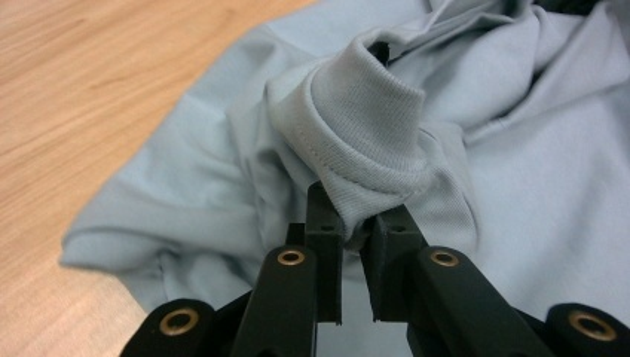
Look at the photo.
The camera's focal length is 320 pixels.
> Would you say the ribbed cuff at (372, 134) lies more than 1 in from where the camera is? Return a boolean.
True
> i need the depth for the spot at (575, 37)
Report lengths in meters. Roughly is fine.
About 0.17 m
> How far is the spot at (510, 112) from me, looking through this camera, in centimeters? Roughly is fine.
About 16 cm
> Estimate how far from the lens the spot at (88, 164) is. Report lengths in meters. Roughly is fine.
About 0.16 m
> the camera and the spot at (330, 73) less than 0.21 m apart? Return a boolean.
True
